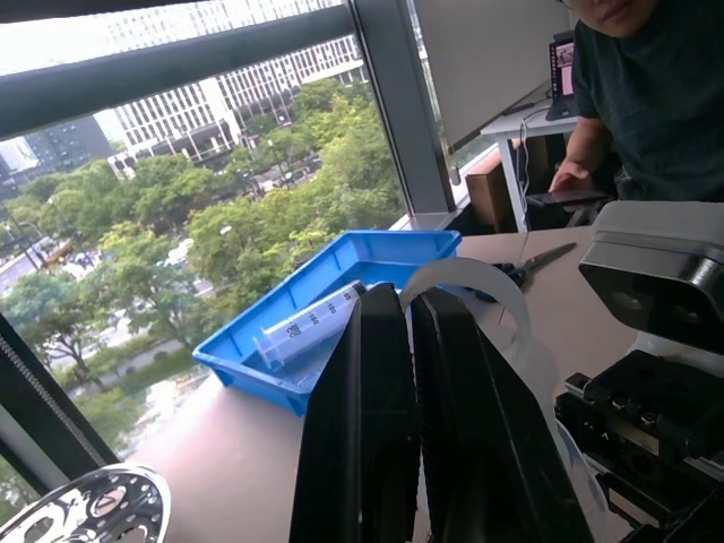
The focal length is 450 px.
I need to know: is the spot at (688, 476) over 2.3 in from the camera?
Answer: Yes
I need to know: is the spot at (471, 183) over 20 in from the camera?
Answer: Yes
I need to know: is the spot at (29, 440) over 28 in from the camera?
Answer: No
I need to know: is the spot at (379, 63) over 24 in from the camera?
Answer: Yes
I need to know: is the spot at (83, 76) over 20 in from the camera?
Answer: Yes
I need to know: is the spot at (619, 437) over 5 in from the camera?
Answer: Yes
